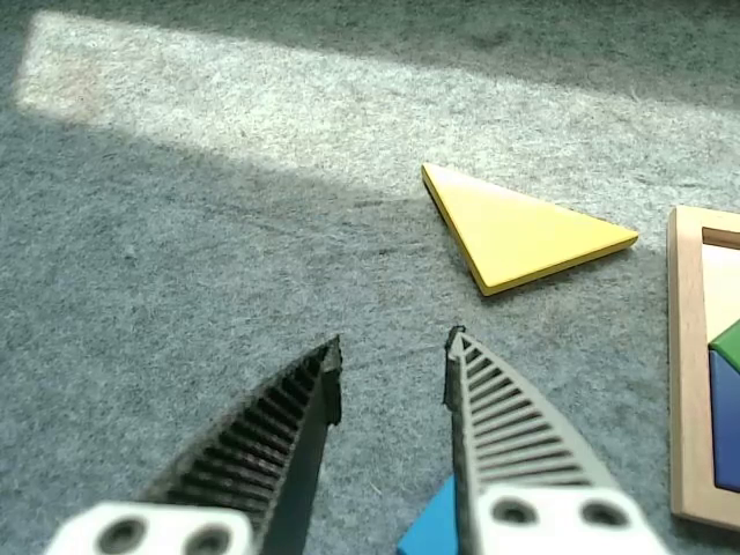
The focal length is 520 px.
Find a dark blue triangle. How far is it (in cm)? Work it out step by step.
Pixel: (725, 378)
Edge pixels: (724, 358), (729, 490)
Size in pixels = √((729 - 724)² + (490 - 358)²) = 132 px
Actual size ≈ 4.5 cm
Depth = focal length · actual size / size in pixels = 520 · 4.5 / 132 = 17.7 cm
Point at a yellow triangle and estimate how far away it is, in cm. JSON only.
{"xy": [517, 237], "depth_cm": 21.2}
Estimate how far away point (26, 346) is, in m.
0.210
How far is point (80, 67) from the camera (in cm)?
28.9
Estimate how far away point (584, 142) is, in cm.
24.7
